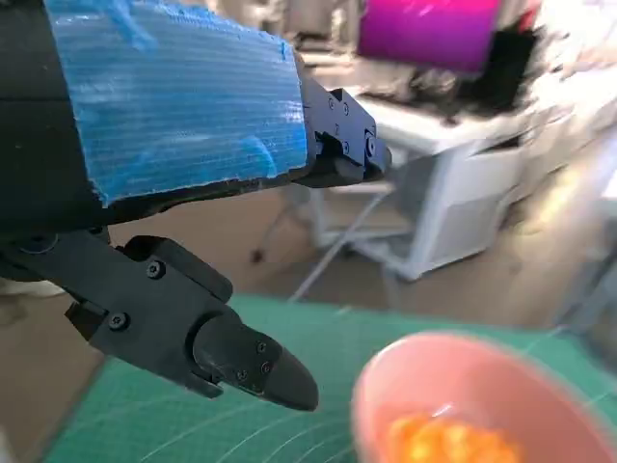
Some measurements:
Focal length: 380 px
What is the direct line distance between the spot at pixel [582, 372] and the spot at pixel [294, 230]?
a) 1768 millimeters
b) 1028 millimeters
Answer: a
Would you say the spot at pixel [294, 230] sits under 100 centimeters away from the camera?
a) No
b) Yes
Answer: a
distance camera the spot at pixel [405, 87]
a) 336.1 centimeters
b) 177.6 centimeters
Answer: b
